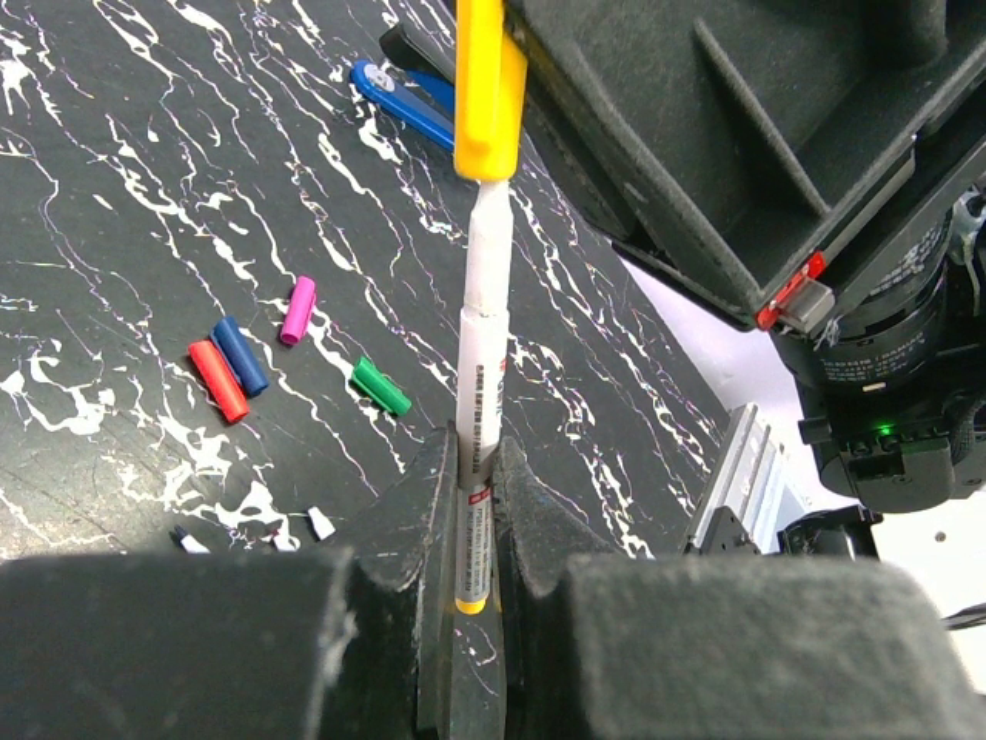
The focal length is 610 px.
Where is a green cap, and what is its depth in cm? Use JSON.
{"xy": [372, 381], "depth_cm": 35.7}
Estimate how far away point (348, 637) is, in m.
0.033
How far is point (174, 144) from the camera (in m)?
0.347
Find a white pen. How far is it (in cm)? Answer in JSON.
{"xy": [484, 319], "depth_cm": 12.0}
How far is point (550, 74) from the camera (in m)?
0.095
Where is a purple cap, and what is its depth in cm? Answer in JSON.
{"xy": [302, 299], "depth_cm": 34.8}
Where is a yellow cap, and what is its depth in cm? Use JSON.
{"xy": [490, 65], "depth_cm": 9.0}
